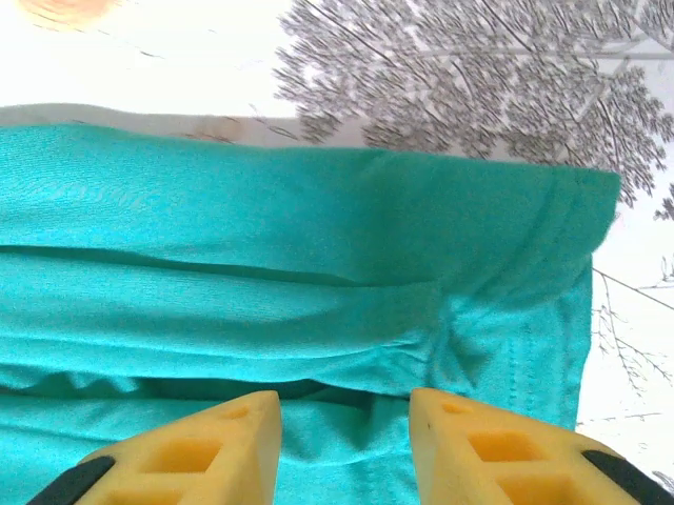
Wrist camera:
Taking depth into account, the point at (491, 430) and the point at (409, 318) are 61 millimetres apart.
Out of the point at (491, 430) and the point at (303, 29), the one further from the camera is the point at (303, 29).
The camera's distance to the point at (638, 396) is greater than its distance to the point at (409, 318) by 21 millimetres.
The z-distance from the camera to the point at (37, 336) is 134 millimetres.
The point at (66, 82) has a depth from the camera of 142 millimetres.
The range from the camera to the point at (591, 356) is 151 millimetres.
